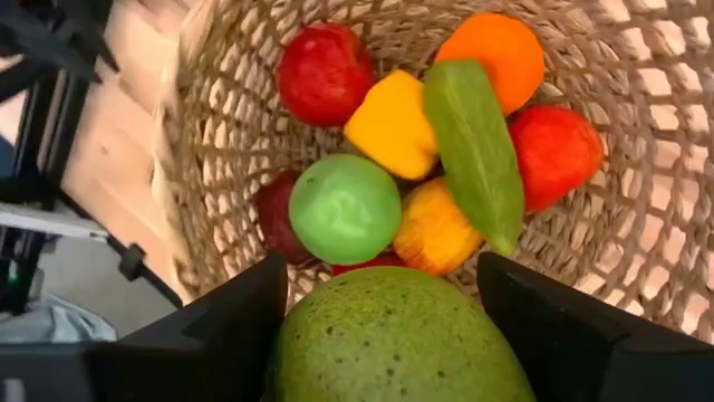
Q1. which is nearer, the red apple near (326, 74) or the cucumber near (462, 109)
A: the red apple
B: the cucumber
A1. B

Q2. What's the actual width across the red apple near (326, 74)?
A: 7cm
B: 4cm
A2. A

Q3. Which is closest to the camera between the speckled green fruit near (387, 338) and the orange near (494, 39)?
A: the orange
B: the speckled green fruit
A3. B

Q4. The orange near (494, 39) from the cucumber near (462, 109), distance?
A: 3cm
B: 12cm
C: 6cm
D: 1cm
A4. C

